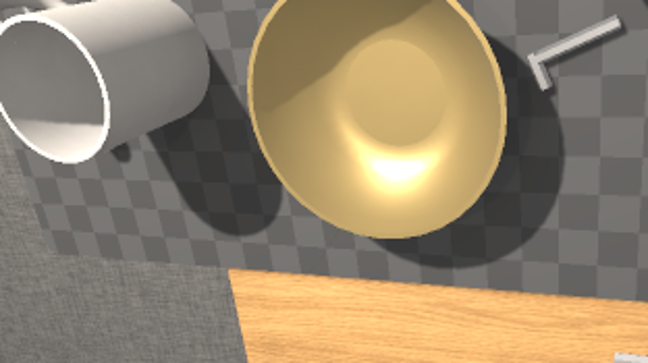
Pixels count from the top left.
Query: What's the depth of the spot at pixel (x=406, y=171) in this frame? No need to be exact. Tell me briefly.
Result: It's about 0.43 m away.
Query: Depth of the bowl at (x=376, y=100) from the viewer? No need to be exact. Tell me briefly.
Result: 0.43 m from the camera.
Query: Distance from camera to the mug at (x=61, y=86): does it exceed 0.6 m?
Result: No
